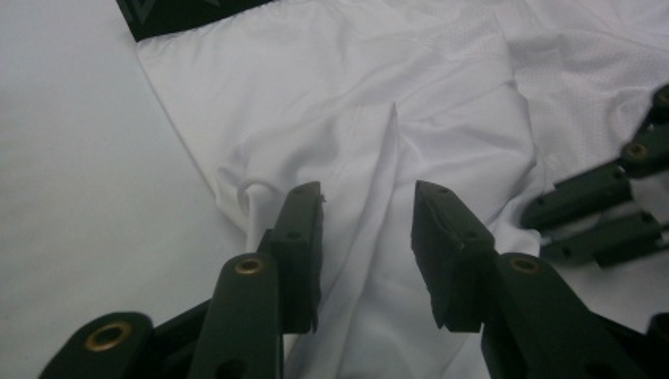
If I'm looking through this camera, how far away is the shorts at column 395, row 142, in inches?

about 5.5 in

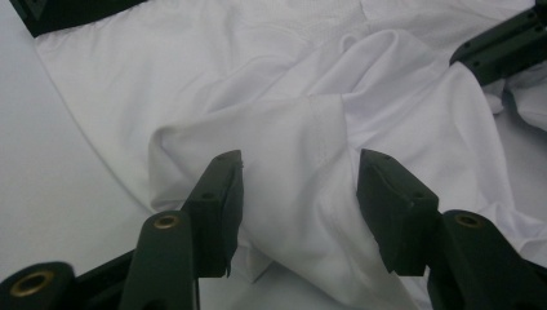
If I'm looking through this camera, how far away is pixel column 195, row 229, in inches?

about 2.8 in

